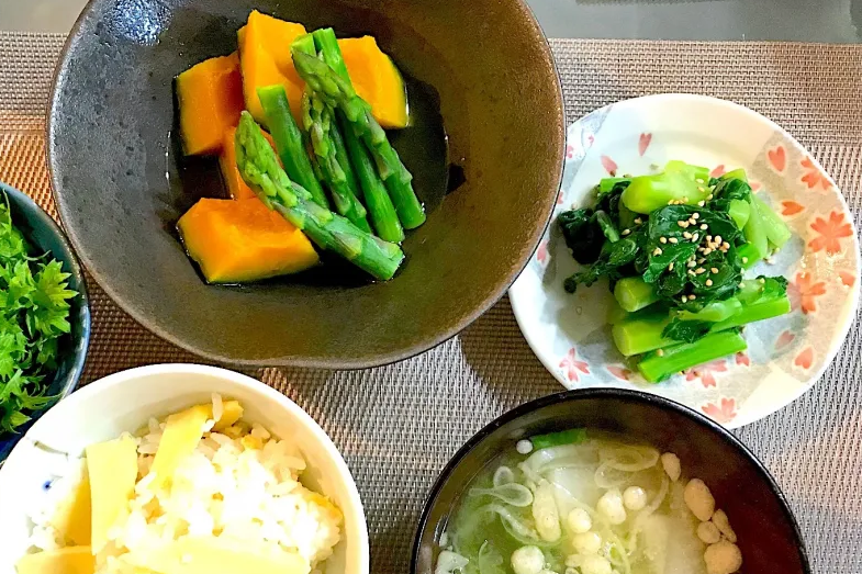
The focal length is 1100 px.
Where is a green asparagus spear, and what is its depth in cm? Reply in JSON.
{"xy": [361, 154], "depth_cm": 37.1}
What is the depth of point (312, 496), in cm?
33.4
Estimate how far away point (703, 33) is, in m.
0.423
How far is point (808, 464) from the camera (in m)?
0.391
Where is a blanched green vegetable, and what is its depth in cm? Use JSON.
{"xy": [703, 321], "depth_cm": 38.2}
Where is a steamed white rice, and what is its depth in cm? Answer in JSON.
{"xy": [214, 506], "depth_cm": 32.4}
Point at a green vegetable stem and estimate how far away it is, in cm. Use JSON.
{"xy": [306, 207], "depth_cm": 35.7}
